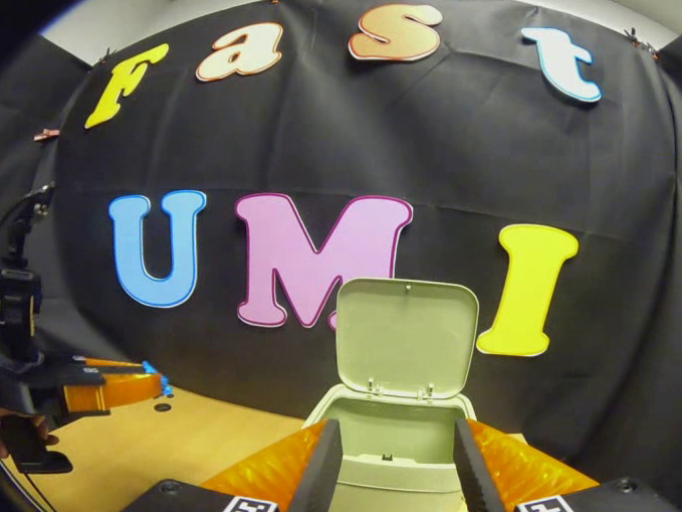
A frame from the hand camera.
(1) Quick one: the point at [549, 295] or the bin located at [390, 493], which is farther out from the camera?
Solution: The point at [549, 295]
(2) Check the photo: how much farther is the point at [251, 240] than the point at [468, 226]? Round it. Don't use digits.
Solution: Nine centimetres
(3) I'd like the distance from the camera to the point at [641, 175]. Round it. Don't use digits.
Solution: Forty-four centimetres
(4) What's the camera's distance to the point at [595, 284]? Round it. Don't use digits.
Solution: Fifty centimetres
